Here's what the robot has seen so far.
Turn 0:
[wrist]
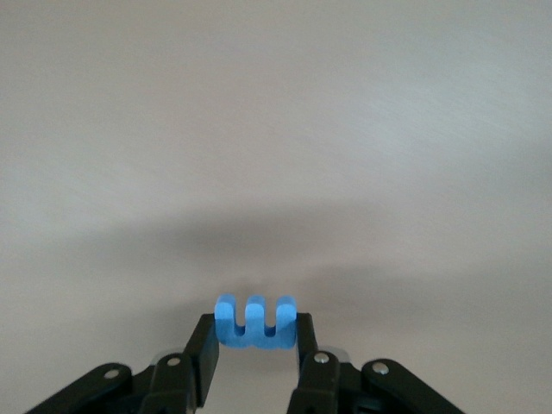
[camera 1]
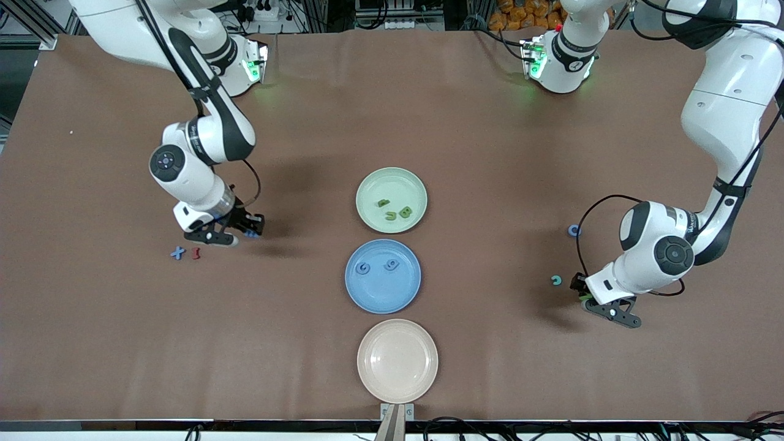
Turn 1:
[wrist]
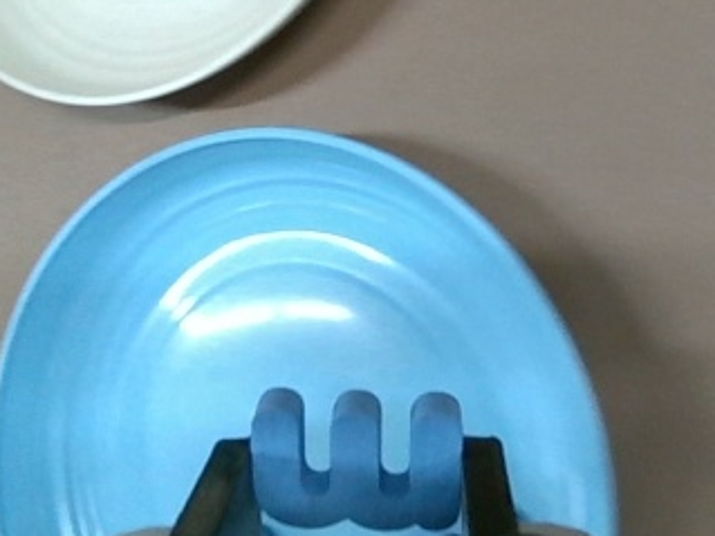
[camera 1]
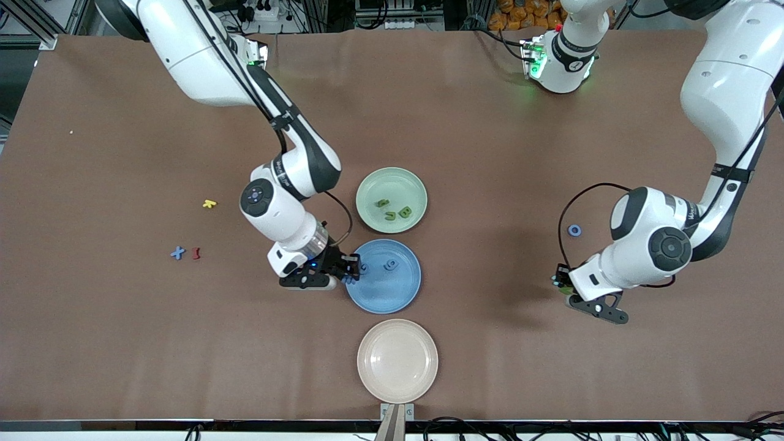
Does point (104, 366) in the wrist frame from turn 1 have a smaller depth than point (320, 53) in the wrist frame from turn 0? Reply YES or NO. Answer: NO
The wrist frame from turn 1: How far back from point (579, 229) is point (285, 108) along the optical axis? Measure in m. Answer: 0.039 metres
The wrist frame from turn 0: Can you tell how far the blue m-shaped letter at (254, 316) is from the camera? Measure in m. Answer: 0.146 metres
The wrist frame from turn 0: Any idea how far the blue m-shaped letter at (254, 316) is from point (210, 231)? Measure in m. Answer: 0.081 metres
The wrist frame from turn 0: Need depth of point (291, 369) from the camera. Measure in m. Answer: 0.215 metres
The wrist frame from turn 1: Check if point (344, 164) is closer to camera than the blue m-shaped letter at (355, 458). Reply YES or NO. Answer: NO
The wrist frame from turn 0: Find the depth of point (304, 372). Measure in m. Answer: 0.109 metres
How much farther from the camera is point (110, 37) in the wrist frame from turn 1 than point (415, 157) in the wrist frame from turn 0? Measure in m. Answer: 0.097 metres
